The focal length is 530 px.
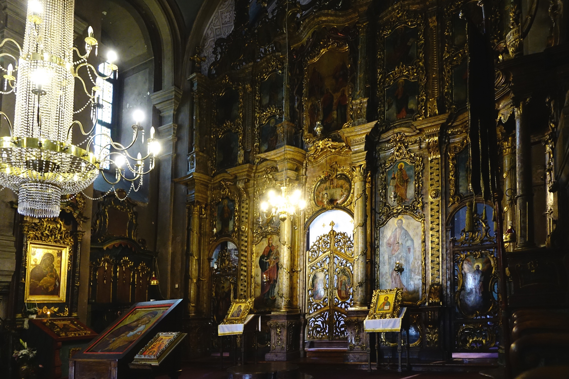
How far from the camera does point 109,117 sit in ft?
48.4

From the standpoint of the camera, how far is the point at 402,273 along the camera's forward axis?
413 inches

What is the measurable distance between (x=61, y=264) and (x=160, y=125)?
17.6 feet

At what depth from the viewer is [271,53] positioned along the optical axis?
13578 millimetres

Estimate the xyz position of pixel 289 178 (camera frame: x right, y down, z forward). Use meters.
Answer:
(0.12, -0.26, 12.30)

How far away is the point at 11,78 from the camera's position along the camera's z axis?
688cm

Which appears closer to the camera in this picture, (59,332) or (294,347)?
(59,332)

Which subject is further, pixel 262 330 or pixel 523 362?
pixel 262 330

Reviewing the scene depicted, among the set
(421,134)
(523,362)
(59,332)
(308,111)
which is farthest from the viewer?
(308,111)

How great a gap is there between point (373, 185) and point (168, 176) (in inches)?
228

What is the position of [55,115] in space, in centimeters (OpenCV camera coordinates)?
(-292, -94, 674)

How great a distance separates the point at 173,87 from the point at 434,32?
22.8 feet

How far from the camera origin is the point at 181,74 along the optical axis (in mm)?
14711

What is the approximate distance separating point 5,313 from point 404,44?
9472 millimetres

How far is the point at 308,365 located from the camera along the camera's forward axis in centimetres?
1027

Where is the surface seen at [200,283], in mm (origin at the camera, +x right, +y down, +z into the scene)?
(-2147, 2383, 13477)

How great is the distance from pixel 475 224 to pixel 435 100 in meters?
2.68

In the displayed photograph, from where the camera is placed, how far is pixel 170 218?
1398 cm

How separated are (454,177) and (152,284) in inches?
284

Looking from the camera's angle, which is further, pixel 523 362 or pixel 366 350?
pixel 366 350

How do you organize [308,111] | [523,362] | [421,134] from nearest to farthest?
[523,362] < [421,134] < [308,111]

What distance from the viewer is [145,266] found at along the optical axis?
1343 centimetres

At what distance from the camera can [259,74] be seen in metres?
14.0
